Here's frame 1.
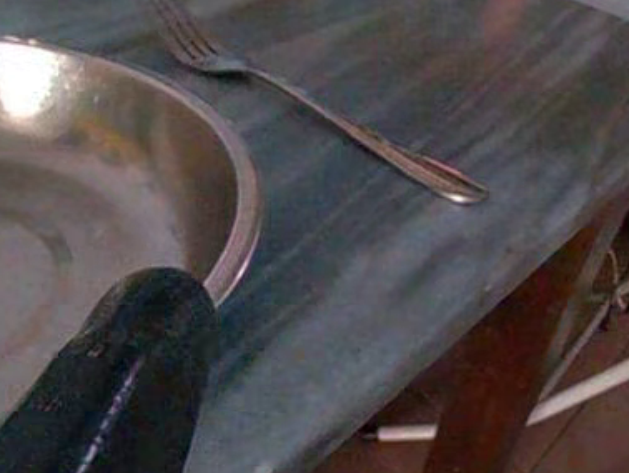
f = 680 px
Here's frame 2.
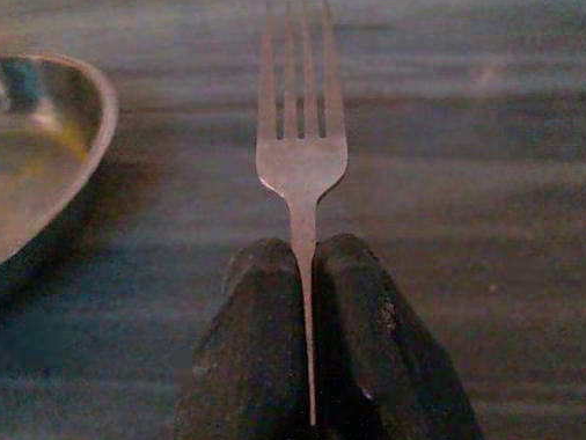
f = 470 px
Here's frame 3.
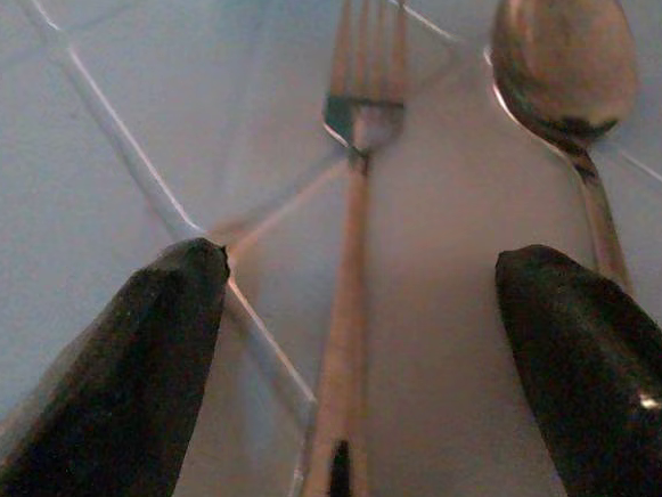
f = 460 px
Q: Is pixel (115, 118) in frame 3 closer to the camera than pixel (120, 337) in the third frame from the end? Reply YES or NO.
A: NO
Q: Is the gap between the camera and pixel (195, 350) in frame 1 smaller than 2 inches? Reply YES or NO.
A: NO
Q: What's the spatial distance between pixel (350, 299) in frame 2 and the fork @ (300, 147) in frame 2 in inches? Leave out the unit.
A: 2.6
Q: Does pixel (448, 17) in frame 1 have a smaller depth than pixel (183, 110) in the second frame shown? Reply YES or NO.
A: NO
